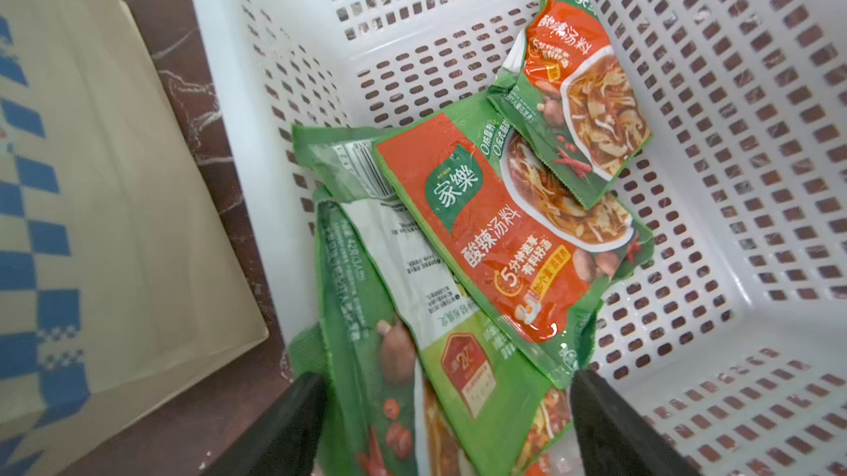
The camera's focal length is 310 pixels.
Which is the closer one to the gripper tips, the white basket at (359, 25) or the bag at (561, 92)? Format: JSON
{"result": "bag"}

